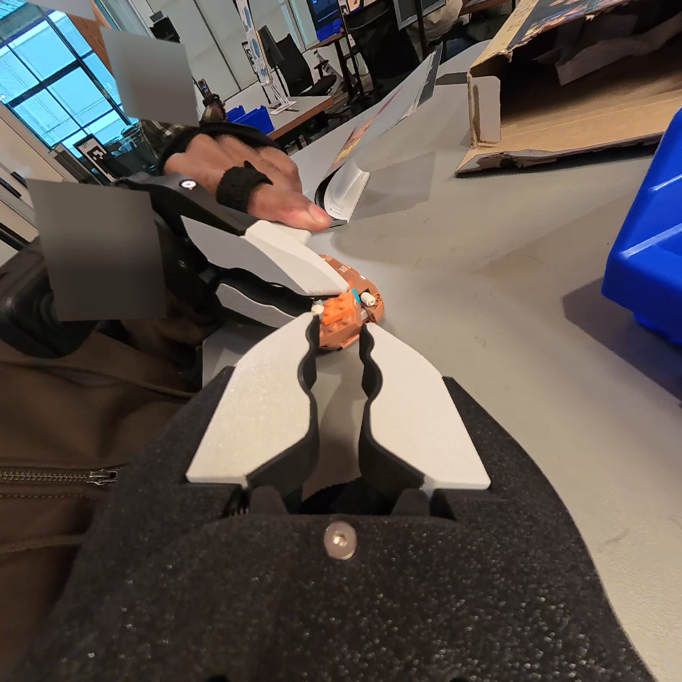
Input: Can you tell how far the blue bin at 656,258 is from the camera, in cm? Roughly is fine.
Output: 12 centimetres
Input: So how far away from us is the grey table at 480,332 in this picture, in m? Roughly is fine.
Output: 0.19 metres
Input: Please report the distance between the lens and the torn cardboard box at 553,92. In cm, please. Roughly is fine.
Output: 36 centimetres
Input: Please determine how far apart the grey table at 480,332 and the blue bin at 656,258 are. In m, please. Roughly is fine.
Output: 0.09 metres
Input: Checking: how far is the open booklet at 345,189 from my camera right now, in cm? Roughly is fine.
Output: 38 centimetres
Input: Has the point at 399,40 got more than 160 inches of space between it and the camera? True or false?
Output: False
